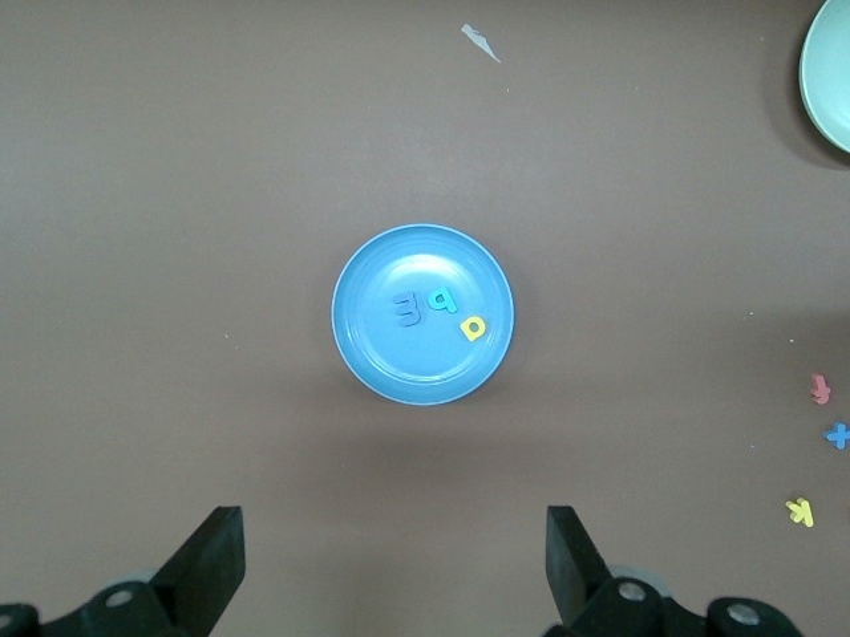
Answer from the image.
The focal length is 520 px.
1. would the blue plate at (423,301) be more than 10 cm across
Reply YES or NO.
YES
